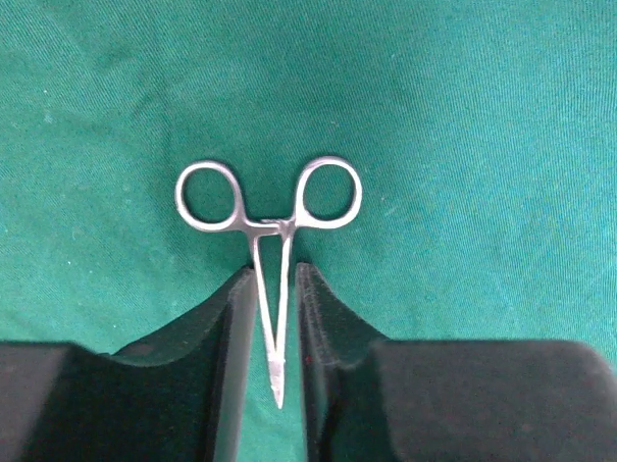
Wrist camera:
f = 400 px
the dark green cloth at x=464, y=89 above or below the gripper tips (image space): Above
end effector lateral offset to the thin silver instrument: Right: 0.01 metres
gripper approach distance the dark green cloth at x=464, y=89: 0.02 metres
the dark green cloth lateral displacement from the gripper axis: Right: 0.06 metres
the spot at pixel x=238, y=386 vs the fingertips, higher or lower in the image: Lower
